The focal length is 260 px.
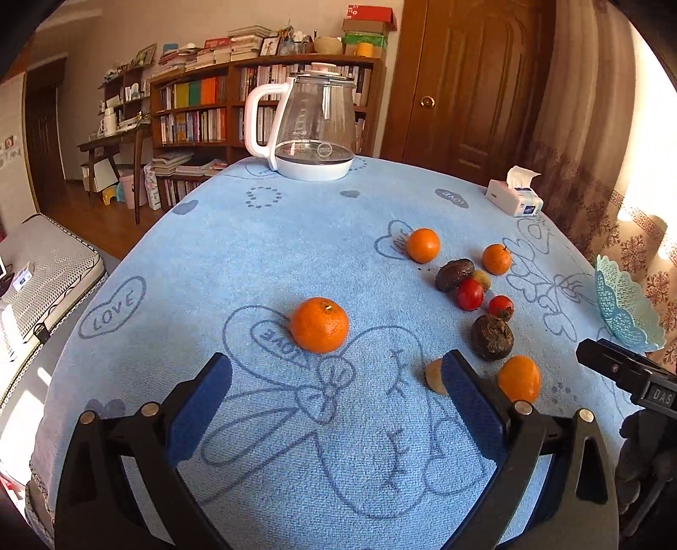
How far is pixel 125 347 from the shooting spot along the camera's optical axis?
140 millimetres

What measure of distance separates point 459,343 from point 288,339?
14.1 cm

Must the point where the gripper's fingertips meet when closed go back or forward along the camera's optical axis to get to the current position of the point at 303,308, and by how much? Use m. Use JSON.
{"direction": "forward", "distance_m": 0.040}

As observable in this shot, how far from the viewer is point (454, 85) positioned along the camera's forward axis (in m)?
0.98

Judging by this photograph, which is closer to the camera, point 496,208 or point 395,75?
point 496,208

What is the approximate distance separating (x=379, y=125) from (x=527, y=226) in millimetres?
1133

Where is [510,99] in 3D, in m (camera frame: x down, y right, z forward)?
(-0.965, 0.938, 0.908)

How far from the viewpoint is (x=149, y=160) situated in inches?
64.80

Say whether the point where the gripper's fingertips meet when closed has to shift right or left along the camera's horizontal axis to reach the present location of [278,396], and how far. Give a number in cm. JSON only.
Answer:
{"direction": "left", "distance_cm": 3.5}

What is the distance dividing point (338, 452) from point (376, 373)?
62 millimetres

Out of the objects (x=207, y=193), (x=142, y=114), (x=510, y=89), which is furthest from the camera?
(x=142, y=114)

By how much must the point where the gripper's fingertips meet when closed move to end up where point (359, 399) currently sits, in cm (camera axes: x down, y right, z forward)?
(4.2, 1.5, 2.2)

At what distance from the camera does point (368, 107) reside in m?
1.04

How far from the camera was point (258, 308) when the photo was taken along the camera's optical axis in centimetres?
19.9

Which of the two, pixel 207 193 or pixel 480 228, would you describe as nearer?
pixel 207 193

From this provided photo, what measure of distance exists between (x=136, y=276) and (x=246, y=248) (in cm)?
11.7

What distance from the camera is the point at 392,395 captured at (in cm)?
15.6

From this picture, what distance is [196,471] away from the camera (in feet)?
0.32

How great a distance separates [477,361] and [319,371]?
0.425ft

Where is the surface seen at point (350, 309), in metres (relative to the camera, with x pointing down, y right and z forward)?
(0.025, 0.012, 0.213)

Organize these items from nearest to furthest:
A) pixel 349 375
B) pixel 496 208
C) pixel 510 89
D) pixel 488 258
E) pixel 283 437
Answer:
pixel 283 437, pixel 349 375, pixel 488 258, pixel 496 208, pixel 510 89

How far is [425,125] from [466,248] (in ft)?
4.00

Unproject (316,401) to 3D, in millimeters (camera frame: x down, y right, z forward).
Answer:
(76, -12, 149)

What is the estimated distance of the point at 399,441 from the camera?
13.0 centimetres

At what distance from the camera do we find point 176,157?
1.50 meters

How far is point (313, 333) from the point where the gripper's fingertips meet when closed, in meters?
0.04

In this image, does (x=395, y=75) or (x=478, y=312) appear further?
(x=395, y=75)
